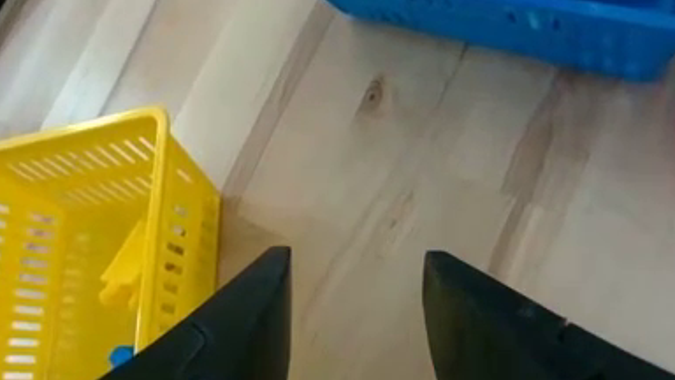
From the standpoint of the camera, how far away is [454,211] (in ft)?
0.693

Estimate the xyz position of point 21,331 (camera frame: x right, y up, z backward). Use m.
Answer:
(-0.141, -0.063, -0.247)

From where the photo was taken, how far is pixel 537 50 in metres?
0.201

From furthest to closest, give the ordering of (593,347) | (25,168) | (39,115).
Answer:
(39,115)
(25,168)
(593,347)

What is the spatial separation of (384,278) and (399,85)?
0.079 meters

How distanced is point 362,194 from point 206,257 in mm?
69

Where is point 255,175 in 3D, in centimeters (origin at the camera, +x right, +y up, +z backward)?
(-3.6, 0.7, -24.8)

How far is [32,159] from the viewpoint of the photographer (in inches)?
9.16

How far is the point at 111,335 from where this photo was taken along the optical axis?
0.248 m

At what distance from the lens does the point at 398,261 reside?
0.213 m

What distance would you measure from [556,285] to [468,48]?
0.319ft

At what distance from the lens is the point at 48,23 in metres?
0.335

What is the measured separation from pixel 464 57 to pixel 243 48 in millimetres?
107

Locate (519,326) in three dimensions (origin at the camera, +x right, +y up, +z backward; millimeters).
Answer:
(23, -17, -75)

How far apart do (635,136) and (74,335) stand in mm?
243

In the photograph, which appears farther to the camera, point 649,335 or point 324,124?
point 324,124

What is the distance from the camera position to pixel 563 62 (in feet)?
0.670

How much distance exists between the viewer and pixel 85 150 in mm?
224

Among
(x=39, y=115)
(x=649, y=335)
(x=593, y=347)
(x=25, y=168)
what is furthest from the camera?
(x=39, y=115)

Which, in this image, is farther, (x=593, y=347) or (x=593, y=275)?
(x=593, y=275)

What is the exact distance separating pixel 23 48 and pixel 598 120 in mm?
321

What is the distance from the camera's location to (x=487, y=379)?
0.079 m

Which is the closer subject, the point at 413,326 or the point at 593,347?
the point at 593,347
